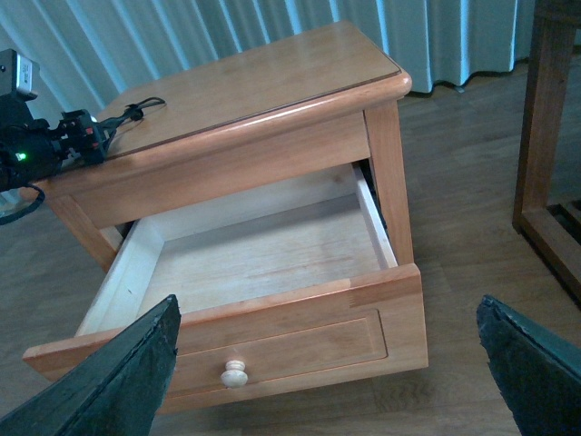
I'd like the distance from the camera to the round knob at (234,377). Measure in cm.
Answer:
33.1 cm
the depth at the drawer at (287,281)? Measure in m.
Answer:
0.465 m
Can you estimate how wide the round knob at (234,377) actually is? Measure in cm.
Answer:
2.3 cm
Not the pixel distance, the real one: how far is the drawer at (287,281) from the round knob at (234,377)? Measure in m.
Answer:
0.157 m
